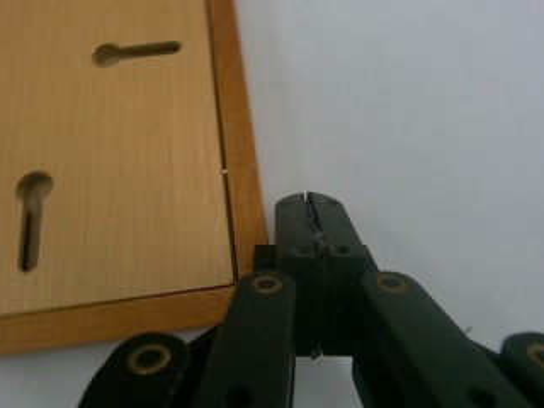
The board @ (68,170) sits 11.0 centimeters from the camera.
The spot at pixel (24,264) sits 9.8 centimeters from the camera.
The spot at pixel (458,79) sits 14.0 centimeters from the camera.
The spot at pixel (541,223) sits 12.0 centimeters from the camera.
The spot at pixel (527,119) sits 13.4 centimeters from the camera.
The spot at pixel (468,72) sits 14.2 centimeters from the camera.
